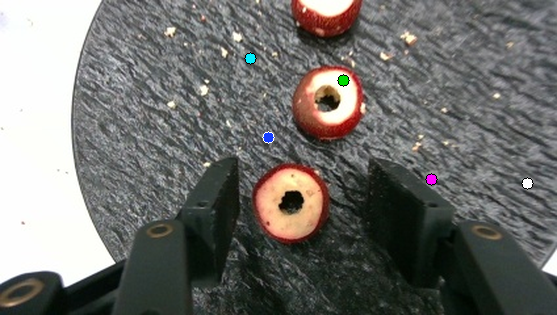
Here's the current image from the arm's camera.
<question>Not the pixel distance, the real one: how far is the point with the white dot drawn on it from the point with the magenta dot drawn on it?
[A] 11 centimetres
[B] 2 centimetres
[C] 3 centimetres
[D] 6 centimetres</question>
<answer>[C]</answer>
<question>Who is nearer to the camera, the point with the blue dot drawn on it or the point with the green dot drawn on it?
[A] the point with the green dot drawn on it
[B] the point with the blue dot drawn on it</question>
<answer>[A]</answer>
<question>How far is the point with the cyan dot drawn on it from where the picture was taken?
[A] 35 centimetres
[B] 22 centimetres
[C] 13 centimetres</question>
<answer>[C]</answer>
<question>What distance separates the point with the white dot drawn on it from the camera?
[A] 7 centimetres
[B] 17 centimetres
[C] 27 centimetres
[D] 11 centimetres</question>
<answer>[D]</answer>
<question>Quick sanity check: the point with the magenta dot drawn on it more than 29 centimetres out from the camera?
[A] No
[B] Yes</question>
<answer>[A]</answer>
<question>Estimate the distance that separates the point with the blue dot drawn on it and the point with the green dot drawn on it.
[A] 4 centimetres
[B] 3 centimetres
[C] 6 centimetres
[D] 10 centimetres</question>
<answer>[A]</answer>
